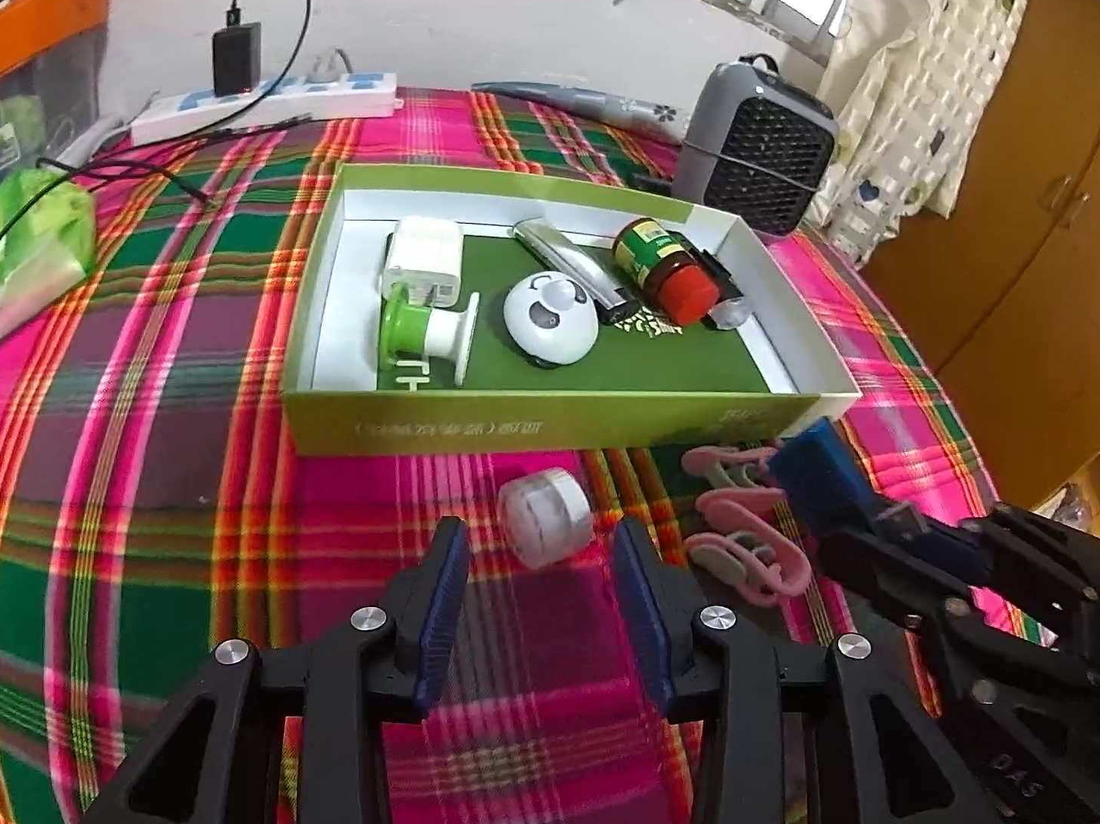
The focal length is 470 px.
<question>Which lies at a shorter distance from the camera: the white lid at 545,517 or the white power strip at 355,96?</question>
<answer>The white lid</answer>
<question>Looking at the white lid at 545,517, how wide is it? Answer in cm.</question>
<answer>2.6 cm</answer>
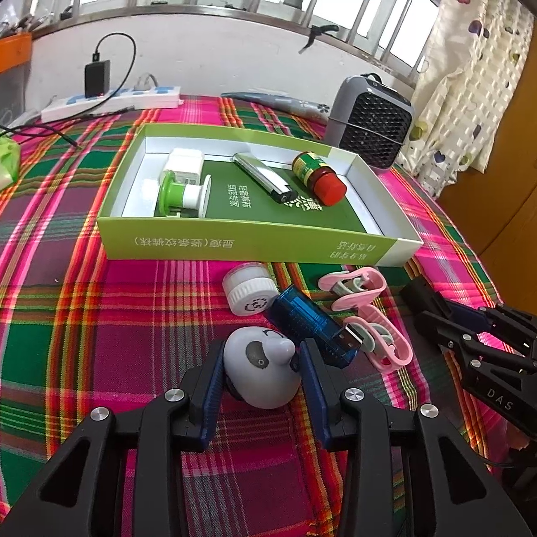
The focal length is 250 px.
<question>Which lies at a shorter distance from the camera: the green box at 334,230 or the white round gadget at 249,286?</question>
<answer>The white round gadget</answer>
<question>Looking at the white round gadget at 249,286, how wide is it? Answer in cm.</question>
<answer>2.5 cm</answer>
